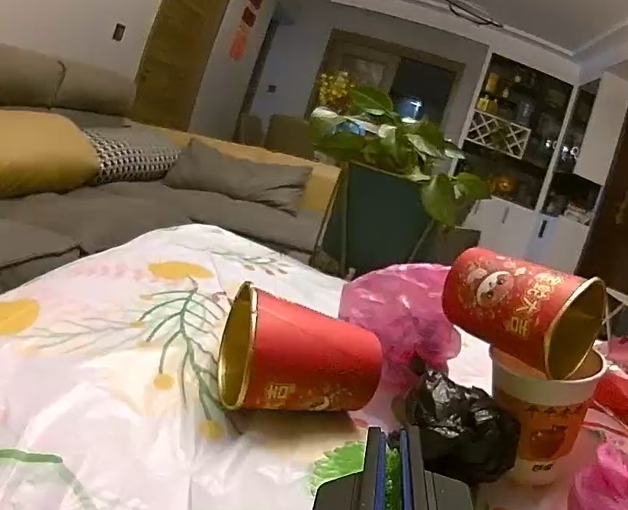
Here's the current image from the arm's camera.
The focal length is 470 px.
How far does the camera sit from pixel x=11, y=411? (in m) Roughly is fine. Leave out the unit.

0.18

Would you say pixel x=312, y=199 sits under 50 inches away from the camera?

no

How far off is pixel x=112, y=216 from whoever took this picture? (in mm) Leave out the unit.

1281

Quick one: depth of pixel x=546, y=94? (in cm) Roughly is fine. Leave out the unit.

443

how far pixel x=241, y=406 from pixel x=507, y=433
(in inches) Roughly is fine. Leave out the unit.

5

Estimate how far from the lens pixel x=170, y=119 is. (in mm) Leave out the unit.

3206

